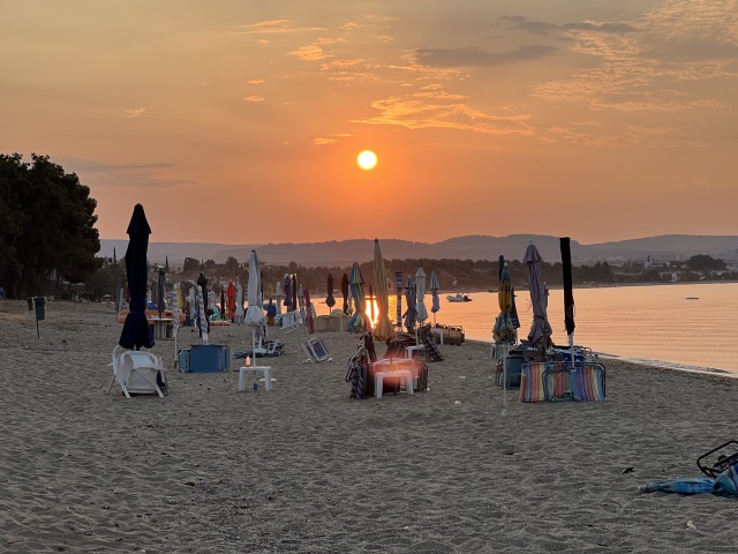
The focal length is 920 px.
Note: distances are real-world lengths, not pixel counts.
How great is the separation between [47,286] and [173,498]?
65.6m

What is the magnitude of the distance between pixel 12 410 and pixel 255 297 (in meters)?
7.35

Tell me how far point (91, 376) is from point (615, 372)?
11925 millimetres

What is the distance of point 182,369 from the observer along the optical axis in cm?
2069

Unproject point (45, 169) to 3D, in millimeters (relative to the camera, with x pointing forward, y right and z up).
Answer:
(61062, -21535, 7178)

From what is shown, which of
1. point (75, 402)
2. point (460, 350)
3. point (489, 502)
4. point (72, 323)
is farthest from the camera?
point (72, 323)

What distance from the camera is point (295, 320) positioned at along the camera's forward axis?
44.3 m

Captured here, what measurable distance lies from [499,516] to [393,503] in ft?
3.42

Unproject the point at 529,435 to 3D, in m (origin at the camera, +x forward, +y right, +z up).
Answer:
(11.62, 2.04, -2.01)

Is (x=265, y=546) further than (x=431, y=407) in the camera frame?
No

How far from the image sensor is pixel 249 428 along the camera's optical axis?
12508mm

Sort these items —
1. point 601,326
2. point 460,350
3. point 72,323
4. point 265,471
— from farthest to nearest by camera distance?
1. point 601,326
2. point 72,323
3. point 460,350
4. point 265,471

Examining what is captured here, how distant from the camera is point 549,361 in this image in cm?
1573

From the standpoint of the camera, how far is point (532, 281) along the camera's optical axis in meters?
16.7

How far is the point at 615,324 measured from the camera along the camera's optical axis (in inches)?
2591

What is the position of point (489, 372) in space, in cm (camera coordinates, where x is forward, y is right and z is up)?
(2064, 271, -214)

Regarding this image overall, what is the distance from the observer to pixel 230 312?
47.1m

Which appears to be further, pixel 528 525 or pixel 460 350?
pixel 460 350

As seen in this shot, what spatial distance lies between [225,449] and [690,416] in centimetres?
672

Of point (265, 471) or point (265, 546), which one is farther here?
point (265, 471)

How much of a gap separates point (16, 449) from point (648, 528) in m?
6.39

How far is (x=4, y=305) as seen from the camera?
46.9 metres

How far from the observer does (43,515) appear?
723 cm
